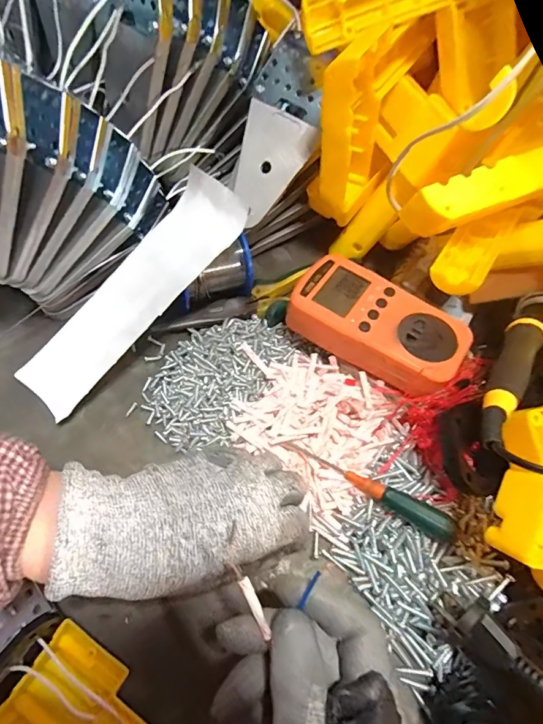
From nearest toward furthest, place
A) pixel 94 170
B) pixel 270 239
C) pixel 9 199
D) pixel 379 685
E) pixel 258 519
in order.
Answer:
pixel 379 685
pixel 258 519
pixel 9 199
pixel 94 170
pixel 270 239

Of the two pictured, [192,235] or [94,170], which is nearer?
[94,170]

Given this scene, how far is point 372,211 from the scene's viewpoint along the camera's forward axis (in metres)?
0.385

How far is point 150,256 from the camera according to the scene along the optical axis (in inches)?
12.85

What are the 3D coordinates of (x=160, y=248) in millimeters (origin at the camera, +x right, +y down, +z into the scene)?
(-89, -88, 326)

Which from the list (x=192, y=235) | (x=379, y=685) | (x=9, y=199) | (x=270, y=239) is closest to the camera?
(x=379, y=685)

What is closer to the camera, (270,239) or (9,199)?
(9,199)

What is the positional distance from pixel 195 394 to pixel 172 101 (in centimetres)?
22.2

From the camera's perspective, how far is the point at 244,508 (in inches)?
8.51

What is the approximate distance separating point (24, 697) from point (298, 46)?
0.477 m

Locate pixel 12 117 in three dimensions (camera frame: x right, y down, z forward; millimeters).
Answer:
(-142, -133, 220)

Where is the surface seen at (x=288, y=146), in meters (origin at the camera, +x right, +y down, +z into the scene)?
(0.011, -0.172, 0.348)

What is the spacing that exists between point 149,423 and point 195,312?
106mm

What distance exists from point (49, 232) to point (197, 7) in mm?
179

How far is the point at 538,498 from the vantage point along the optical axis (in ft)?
0.684

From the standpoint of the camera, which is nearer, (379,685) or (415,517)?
(379,685)

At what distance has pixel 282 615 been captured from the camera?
0.621 feet

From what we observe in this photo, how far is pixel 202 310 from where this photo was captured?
362mm

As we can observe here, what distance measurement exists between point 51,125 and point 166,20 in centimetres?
9.9

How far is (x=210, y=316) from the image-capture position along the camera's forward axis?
36.3 cm

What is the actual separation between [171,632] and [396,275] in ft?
1.096

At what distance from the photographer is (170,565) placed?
199 millimetres

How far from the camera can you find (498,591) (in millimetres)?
267
